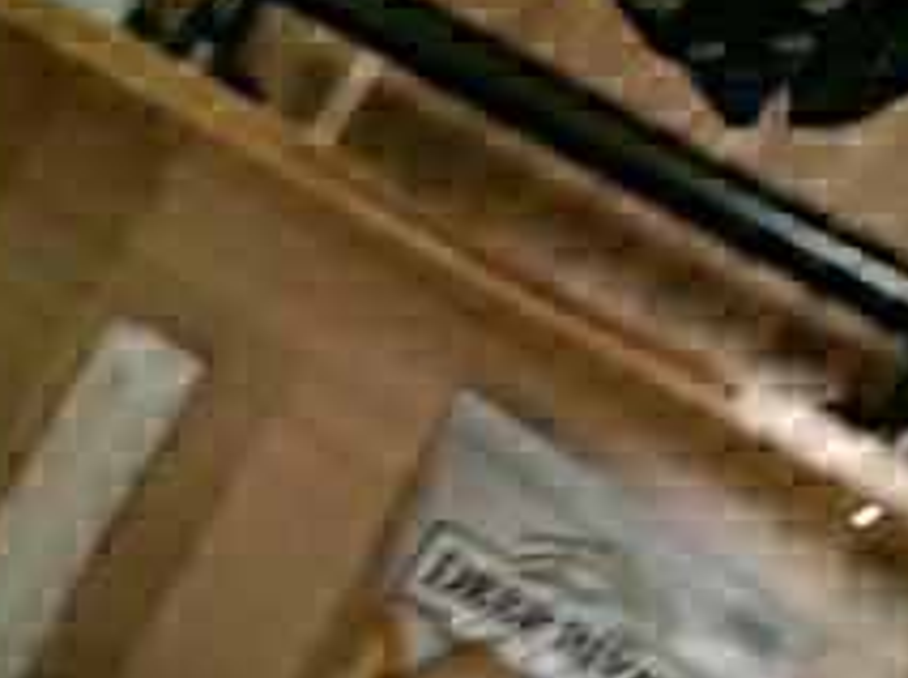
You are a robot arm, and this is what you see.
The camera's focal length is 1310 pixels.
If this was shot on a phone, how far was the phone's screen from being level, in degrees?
11
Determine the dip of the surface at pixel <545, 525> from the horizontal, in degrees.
25
